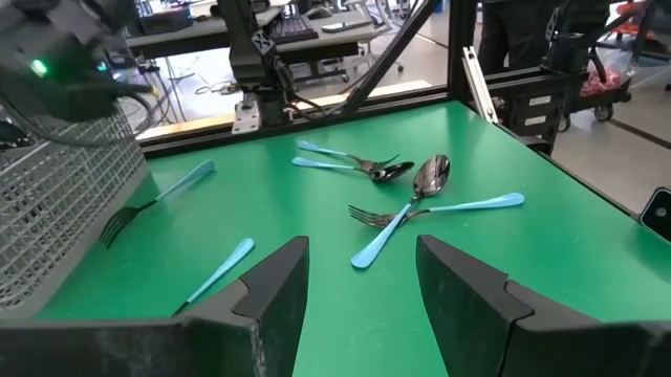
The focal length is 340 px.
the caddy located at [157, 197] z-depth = 0.49 m
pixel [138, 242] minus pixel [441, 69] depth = -2.88 m
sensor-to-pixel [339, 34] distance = 1.07 m
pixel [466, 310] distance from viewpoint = 0.08 m
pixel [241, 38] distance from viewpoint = 0.53 m
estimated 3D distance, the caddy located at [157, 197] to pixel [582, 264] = 0.52 m
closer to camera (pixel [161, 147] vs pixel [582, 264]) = Pixel [582, 264]
